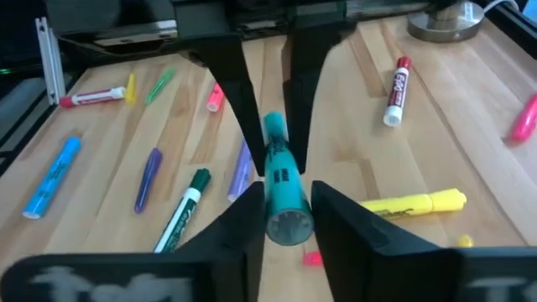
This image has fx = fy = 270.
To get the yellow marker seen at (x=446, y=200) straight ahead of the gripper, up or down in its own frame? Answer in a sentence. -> You'd move down.
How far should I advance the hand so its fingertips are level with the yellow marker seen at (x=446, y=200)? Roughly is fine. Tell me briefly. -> Something like 0.10 m.
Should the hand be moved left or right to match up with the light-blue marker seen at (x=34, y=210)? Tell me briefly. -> Left for the light-blue marker seen at (x=34, y=210).
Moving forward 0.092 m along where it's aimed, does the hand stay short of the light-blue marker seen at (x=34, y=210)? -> Yes.
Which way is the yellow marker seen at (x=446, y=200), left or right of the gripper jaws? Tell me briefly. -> Right, as far as I can tell.
